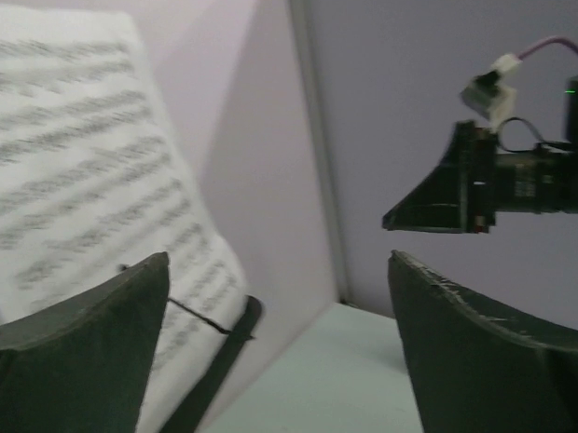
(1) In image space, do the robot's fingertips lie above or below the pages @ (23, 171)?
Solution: below
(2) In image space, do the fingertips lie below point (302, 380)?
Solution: no
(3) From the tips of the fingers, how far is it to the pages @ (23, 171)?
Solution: 17.9 cm
